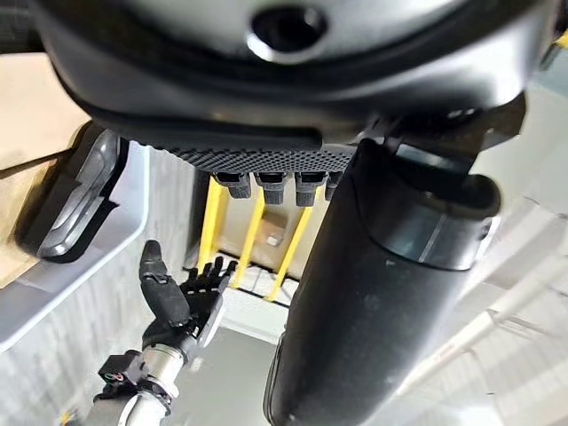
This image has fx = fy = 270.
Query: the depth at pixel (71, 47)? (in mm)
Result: Maybe 50 mm.
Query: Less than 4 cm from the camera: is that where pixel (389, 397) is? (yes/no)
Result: No.
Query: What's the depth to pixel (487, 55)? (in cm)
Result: Somewhere near 4.7 cm.
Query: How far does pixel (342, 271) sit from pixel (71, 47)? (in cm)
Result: It's about 7.8 cm.
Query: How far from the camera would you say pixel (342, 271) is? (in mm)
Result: 79 mm from the camera.
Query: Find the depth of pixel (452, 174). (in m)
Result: Maybe 0.065 m.
